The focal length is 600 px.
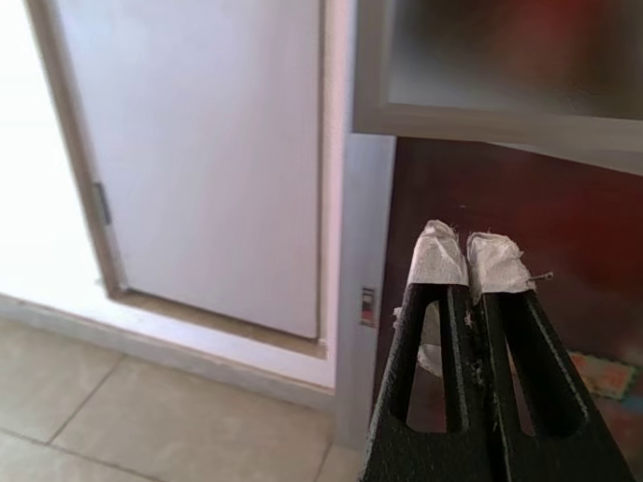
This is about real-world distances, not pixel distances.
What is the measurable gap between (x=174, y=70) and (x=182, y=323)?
64.2 cm

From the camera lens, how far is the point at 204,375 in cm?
161.1

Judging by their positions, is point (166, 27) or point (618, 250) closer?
point (618, 250)

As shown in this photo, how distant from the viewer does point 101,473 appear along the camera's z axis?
4.626ft

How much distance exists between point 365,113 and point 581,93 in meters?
0.21

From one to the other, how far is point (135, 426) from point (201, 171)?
2.174 feet

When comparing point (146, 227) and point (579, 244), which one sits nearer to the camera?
point (579, 244)

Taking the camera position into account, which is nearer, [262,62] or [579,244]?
[579,244]

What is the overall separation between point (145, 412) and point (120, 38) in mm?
869

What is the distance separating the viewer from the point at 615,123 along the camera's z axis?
1.903 ft

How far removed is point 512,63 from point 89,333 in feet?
4.72

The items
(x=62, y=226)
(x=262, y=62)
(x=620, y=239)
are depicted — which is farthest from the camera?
(x=62, y=226)

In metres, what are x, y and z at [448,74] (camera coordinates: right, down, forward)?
(0.121, -0.159, 0.572)

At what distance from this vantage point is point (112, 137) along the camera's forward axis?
1.31 m

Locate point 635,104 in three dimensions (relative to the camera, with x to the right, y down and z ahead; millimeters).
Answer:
(312, -138, 568)

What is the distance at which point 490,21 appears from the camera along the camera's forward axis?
53.9 cm

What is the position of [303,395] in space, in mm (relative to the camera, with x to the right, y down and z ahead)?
(-43, 388, 1518)

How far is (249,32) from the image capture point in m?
1.05

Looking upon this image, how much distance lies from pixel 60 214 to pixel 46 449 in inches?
21.26

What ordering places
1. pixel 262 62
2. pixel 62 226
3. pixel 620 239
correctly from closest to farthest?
pixel 620 239, pixel 262 62, pixel 62 226

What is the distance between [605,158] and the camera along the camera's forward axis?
705mm

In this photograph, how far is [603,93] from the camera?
1.854 feet

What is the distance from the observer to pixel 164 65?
1.16 metres
